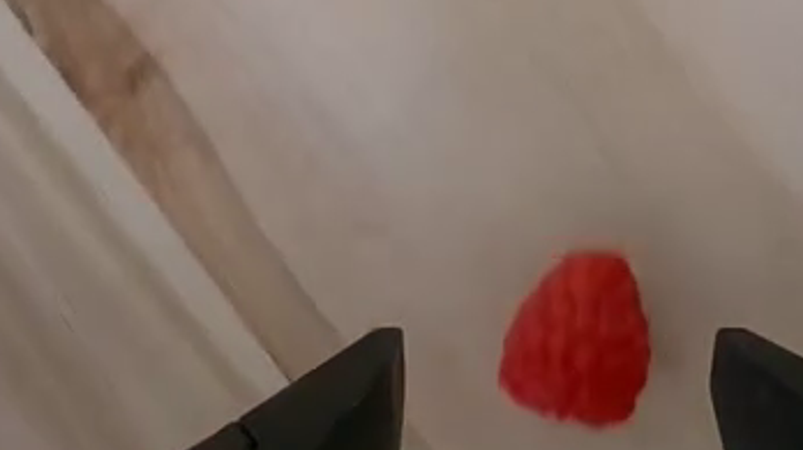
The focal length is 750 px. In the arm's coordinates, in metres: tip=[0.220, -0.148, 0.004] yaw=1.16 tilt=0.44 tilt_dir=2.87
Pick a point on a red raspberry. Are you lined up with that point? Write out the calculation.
Red raspberry: pixel (575, 361)
Going straight down, the gripper lands at: (573, 363)
Offset right in the picture ≈ 0.001 m
Offset up in the picture ≈ 0.000 m
Picture right, in the arm's axes = (cos(yaw), sin(yaw)) = (cos(1.16), sin(1.16)) = (0.399, 0.917)
Picture up, in the arm's axes = (-sin(yaw), cos(yaw)) = (-0.917, 0.399)
Move = offset right · picture right + offset up · picture up = 0.001 · (0.399, 0.917) + 0.000 · (-0.917, 0.399) = (0.000, 0.001) m
New position = tip + move = (0.220, -0.148) + (0.000, 0.001) = (0.220, -0.147) m
Length of the move = √(0.000² + 0.001²) = 0.001 m
Lined up (within 0.02 m)? 0.001 < 0.02, so yes
